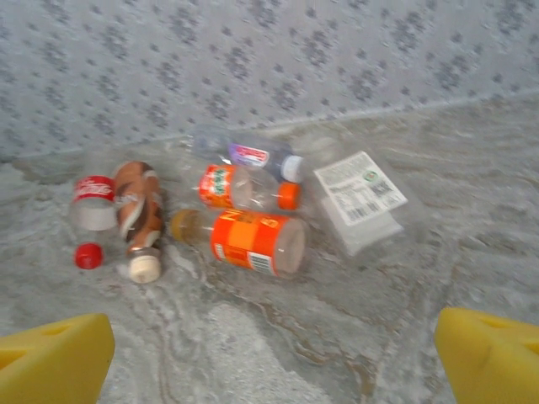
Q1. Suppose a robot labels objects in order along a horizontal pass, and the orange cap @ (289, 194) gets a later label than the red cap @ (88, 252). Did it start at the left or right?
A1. Left.

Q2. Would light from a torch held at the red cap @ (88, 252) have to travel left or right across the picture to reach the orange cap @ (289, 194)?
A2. Right.

